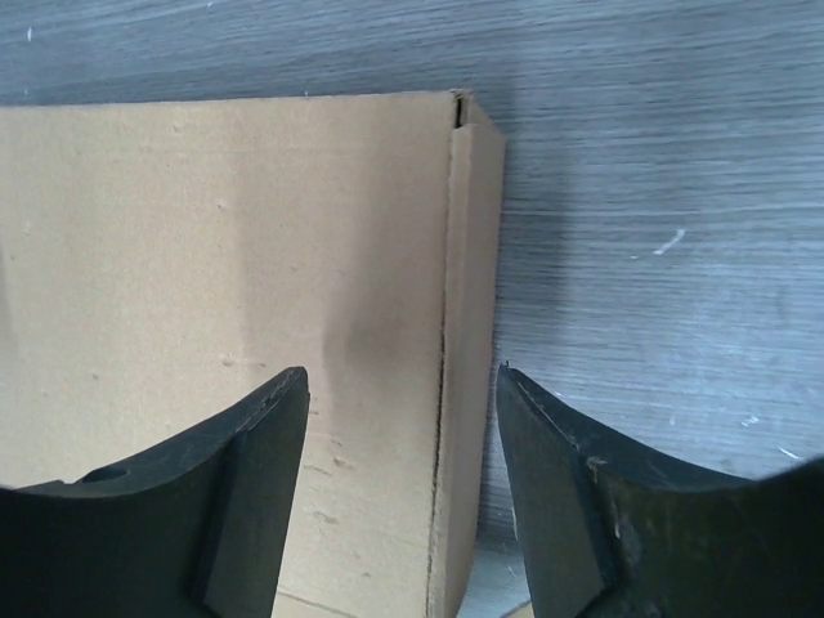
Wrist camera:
- The cardboard at pixel (198,247) sideways from the fingers: how far in cm? Roughly is fine.
= left: 7
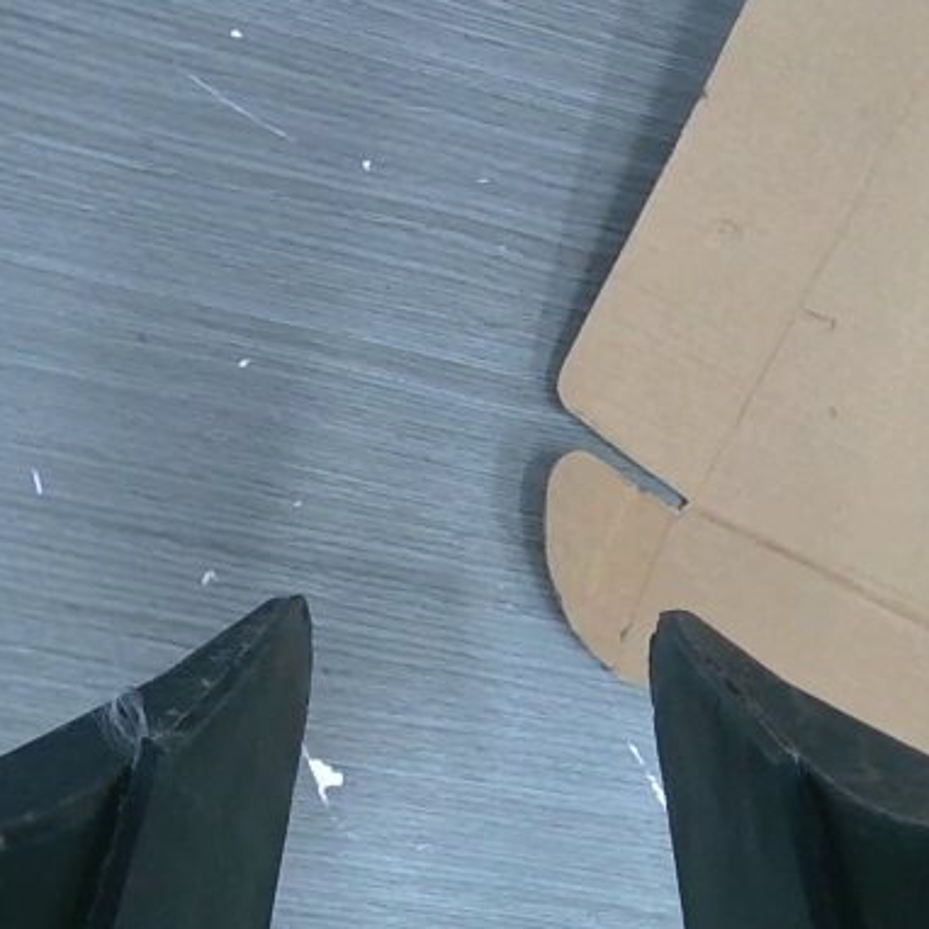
- The cardboard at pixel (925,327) sideways from the fingers: how far in cm? Roughly is fine.
= right: 14
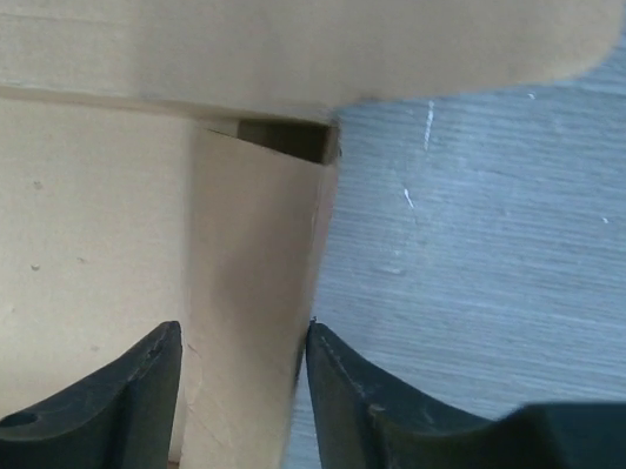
- The cardboard at pixel (295,52) sideways from the fingers: how far in cm? Roughly is fine.
= right: 2
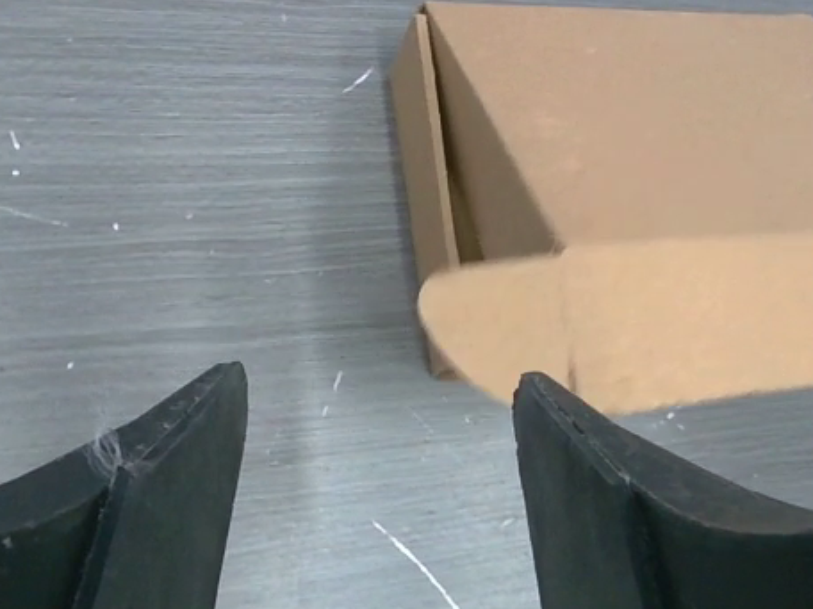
- The cardboard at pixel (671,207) sideways from the fingers: how far in cm? Roughly is fine.
= right: 11
